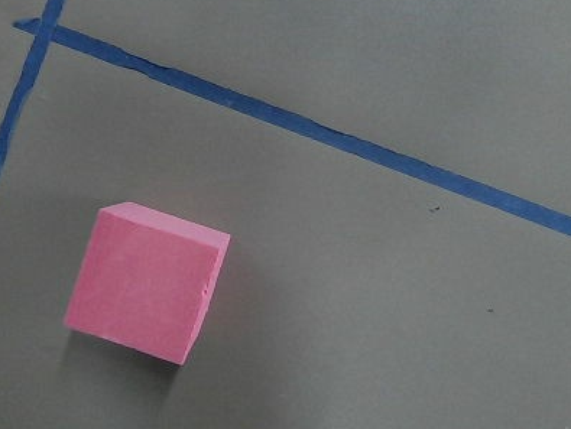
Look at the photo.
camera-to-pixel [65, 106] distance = 37.4 cm
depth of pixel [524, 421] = 38.4 cm
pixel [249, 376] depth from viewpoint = 38.3 cm
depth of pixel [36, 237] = 37.9 cm
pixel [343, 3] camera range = 36.8 cm
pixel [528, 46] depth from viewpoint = 36.8 cm
